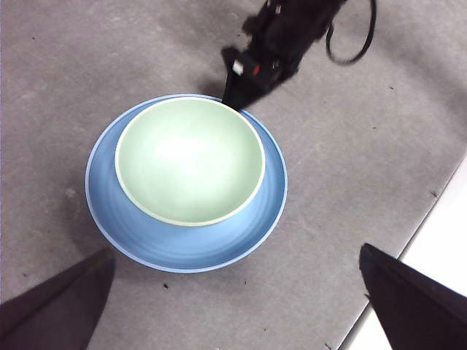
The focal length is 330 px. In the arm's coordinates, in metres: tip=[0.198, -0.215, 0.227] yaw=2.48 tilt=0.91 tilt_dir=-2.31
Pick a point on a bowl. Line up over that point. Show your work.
Bowl: pixel (189, 160)
Spot straight below the gripper: (219, 327)
Gap right in the image ≈ -0.037 m
Gap up in the image ≈ 0.153 m
Image right, in the arm's axes = (cos(yaw), sin(yaw)) = (cos(2.48), sin(2.48)) = (-0.789, 0.614)
Image up, in the arm's axes = (-sin(yaw), cos(yaw)) = (-0.614, -0.789)
Move = gap right · image right + gap up · image up = -0.037 · (-0.789, 0.614) + 0.153 · (-0.614, -0.789) = (-0.065, -0.143) m
New position = tip + move = (0.198, -0.215) + (-0.065, -0.143) = (0.133, -0.358) m
Length of the move = √((-0.065)² + (-0.143)²) = 0.157 m
Lined up before moving (within 0.02 m)? 0.157 ≥ 0.02, so no
